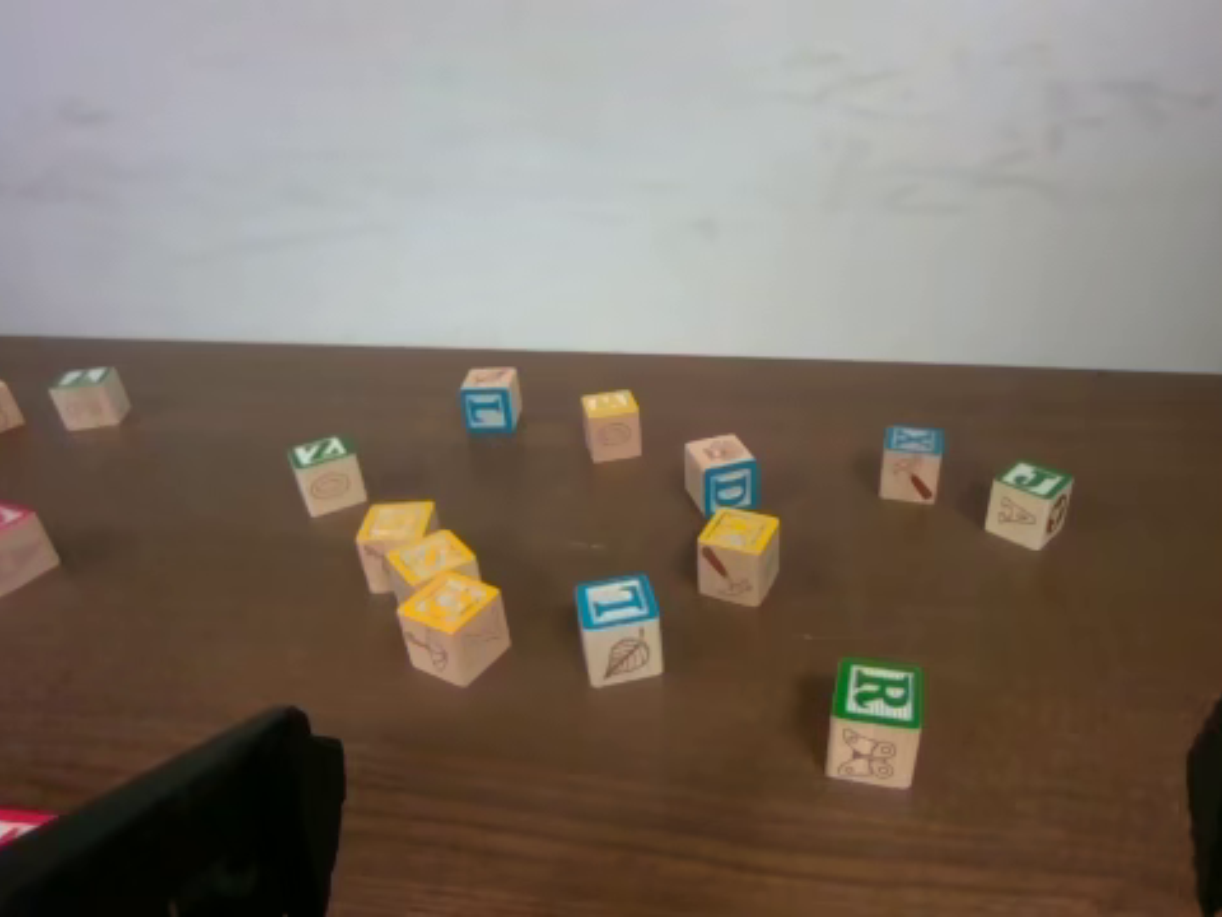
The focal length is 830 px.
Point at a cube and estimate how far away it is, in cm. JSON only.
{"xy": [874, 739], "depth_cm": 28.2}
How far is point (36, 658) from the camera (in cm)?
35.2
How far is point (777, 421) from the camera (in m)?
0.540
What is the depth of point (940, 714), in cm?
32.1
